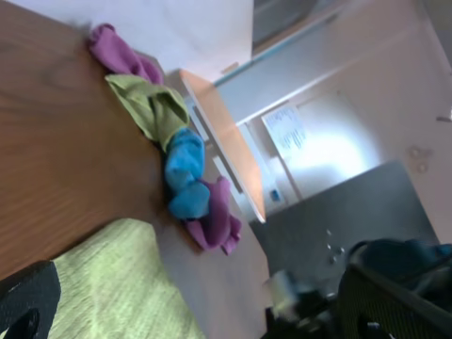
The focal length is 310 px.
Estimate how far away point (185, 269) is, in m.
0.46
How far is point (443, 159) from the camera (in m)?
3.25
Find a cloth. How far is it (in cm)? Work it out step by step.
Location: (111, 50)
Endpoints: (92, 31), (144, 78)
Span in the image = √((144 - 92)² + (78 - 31)²) = 70 px
True span ≈ 11.9 cm
Depth = focal length · true span / span in the image = 310 · 11.9 / 70 = 52.7 cm
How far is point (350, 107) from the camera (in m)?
3.39
